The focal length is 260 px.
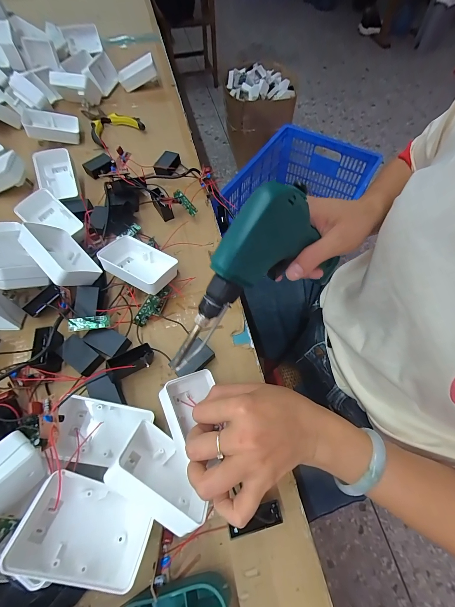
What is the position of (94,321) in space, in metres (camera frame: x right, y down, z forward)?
(-0.161, 0.023, 0.327)

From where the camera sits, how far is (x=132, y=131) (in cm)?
56.3

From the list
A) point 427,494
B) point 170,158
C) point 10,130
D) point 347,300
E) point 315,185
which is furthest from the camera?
point 315,185

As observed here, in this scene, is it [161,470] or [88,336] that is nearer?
[161,470]

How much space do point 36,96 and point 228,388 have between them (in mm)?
638

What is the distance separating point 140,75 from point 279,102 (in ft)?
3.331

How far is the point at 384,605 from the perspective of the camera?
71.9 cm

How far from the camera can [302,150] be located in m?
1.239

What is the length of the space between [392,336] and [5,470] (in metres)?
0.323

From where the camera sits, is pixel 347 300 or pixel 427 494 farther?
pixel 347 300

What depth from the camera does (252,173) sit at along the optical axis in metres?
1.164

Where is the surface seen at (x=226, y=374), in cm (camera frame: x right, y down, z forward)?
(0.0, 8.6, 31.3)

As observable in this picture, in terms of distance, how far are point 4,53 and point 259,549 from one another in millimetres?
995

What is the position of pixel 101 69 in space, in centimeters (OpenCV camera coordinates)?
(-29.1, -54.5, 64.0)

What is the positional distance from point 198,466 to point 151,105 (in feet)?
2.345

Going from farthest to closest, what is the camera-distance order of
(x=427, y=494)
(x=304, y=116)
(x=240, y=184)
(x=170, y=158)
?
(x=304, y=116), (x=240, y=184), (x=170, y=158), (x=427, y=494)

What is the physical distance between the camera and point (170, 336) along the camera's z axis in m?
0.343

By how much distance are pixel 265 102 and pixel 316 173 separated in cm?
44.0

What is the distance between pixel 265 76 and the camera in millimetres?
1420

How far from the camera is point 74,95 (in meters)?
0.598

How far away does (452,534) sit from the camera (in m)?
0.208

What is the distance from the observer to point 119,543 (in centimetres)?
21.3

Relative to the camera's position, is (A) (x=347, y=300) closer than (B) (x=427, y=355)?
No
